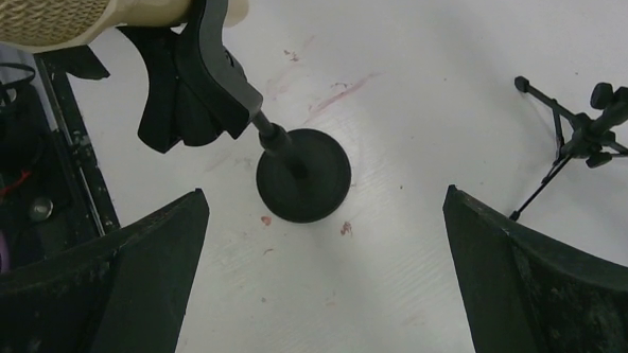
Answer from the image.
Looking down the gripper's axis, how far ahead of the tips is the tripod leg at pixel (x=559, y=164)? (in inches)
Around 7.4in.
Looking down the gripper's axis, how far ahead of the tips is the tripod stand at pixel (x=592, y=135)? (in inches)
Around 6.7in.
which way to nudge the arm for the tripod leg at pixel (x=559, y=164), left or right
Right.
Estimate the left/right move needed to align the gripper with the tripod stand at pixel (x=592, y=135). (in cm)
Right: 23.8cm.
